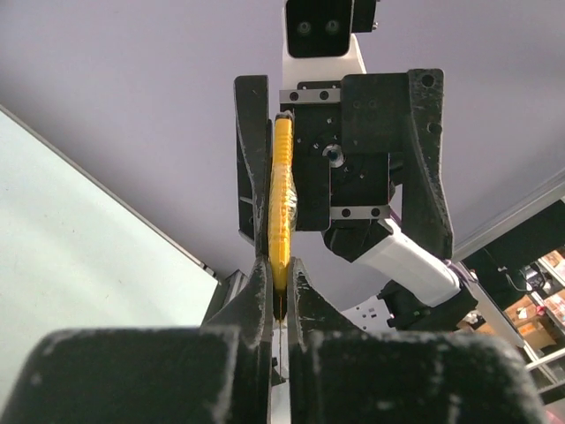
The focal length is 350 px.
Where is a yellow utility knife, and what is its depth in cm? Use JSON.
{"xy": [281, 195], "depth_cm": 16.6}
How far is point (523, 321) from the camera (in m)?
3.06
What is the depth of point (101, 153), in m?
0.76
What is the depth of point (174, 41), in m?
0.65
